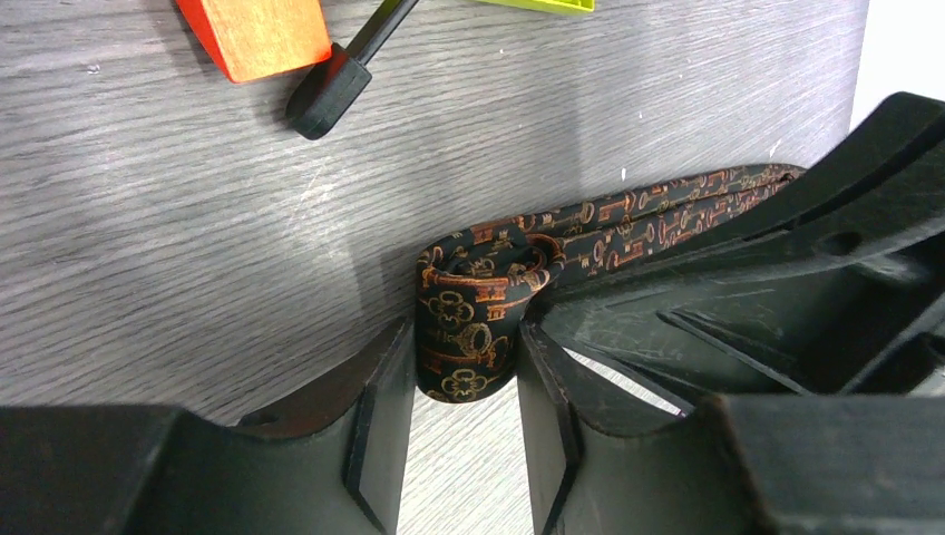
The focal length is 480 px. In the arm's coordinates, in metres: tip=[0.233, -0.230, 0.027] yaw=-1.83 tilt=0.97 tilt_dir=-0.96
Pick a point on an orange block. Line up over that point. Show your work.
Orange block: pixel (264, 36)
Spot straight below the gripper: (462, 327)
Error right in the image ≈ -0.056 m
Error up in the image ≈ 0.074 m
Image right, in the arm's axes = (cos(yaw), sin(yaw)) = (cos(-1.83), sin(-1.83)) = (-0.256, -0.967)
Image up, in the arm's axes = (-sin(yaw), cos(yaw)) = (0.967, -0.256)
Move = error right × image right + error up × image up = -0.056 × (-0.256, -0.967) + 0.074 × (0.967, -0.256) = (0.086, 0.035) m
Goal = tip + move = (0.233, -0.230) + (0.086, 0.035) = (0.319, -0.195) m
Length of the move = √(0.086² + 0.035²) = 0.093 m
Already lined up (within 0.02 m)? 0.093 ≥ 0.02, so no
